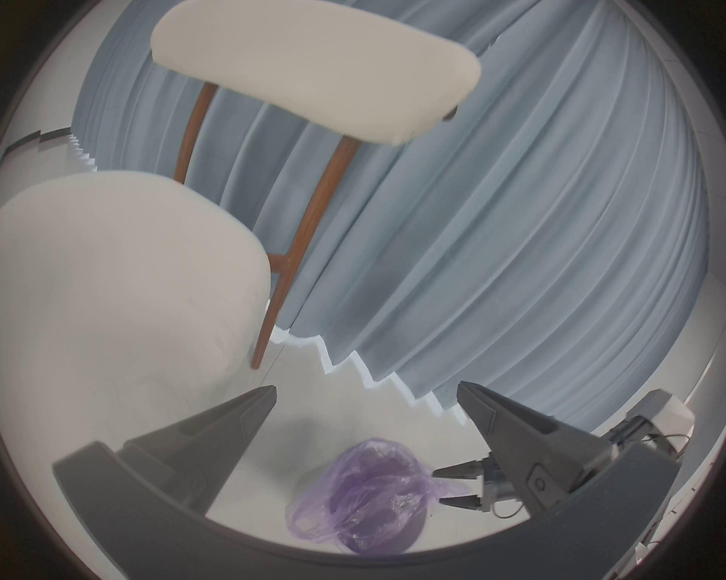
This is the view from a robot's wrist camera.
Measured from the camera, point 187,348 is 99 mm away.
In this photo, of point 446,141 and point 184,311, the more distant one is point 446,141.
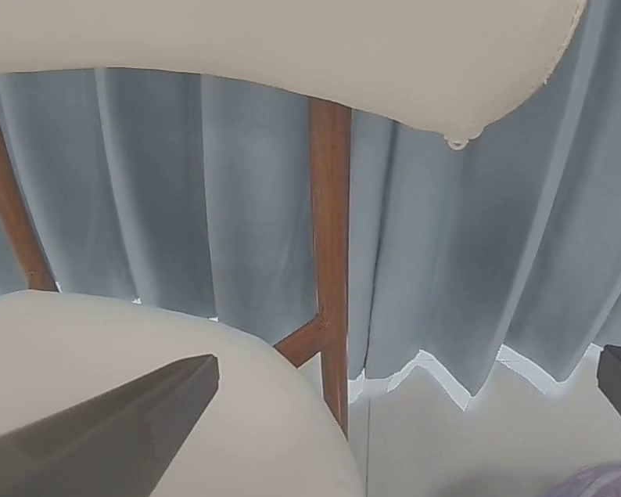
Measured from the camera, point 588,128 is 454 mm away.
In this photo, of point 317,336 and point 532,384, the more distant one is point 532,384.
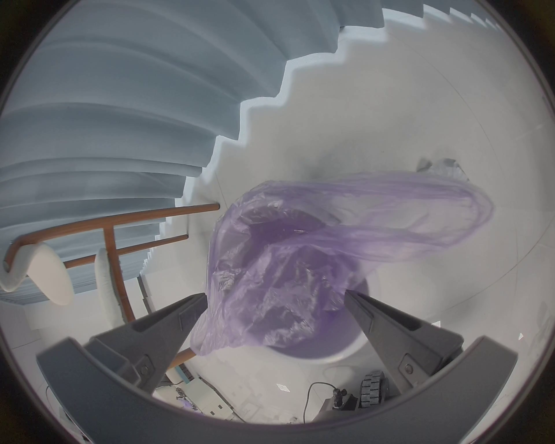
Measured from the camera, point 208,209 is 505 mm away.
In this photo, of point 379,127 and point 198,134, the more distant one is point 198,134.
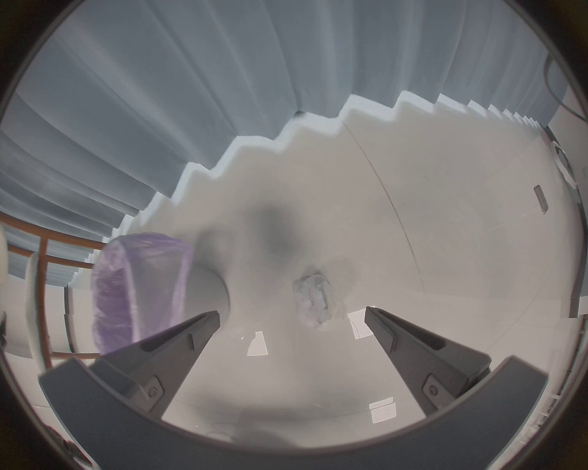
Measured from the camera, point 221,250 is 387 mm away.
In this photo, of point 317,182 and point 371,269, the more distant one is point 317,182.
